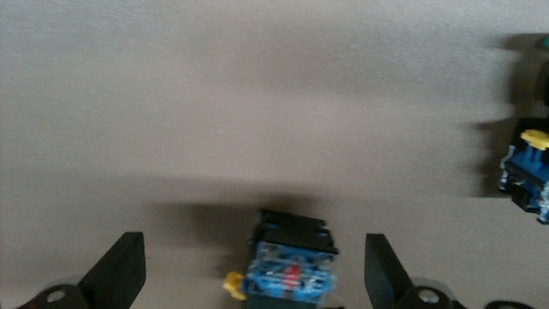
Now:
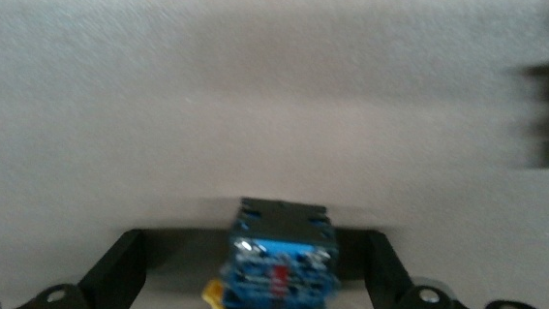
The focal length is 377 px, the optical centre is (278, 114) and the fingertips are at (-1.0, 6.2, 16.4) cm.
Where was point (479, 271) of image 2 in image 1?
[431, 272]
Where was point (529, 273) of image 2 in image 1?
[466, 274]
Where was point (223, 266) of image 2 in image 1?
[250, 263]
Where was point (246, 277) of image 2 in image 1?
[267, 272]
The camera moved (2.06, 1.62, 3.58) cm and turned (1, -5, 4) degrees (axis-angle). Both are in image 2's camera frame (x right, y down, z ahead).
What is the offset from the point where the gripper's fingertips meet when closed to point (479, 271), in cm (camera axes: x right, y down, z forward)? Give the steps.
In image 1: (431, 272)
Lens distortion: small
Corrected for the turn = (431, 272) rotated by (-1, 5, -4) degrees = (484, 274)
Disparity in x = 484 - 479 = 5 px, too small to triangulate
Estimated depth ≈ 14.5 cm
Right of the camera = (x - centre x) · depth / focal length = (479 - 278) · 14.5 / 377 = 7.7 cm
Down from the camera = (y - centre y) · depth / focal length = (271 - 114) · 14.5 / 377 = 6.0 cm
Offset = (right, down, depth) - fingertips = (7.7, 6.0, 14.5) - (-1.0, 6.2, 16.4) = (8.7, -0.2, -1.9) cm
Would closing now pinch that exact spot? no
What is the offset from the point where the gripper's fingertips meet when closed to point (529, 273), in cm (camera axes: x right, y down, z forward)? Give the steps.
In image 1: (466, 274)
Lens distortion: small
Corrected for the turn = (466, 274) rotated by (-1, 5, -4) degrees = (523, 275)
Disparity in x = 523 - 529 = -6 px, too small to triangulate
Estimated depth ≈ 14.5 cm
Right of the camera ≈ 9.8 cm
Down from the camera ≈ 6.2 cm
Offset = (right, down, depth) - fingertips = (9.8, 6.2, 14.5) - (-1.0, 6.2, 16.4) = (10.8, 0.0, -1.9) cm
Would closing now pinch that exact spot? no
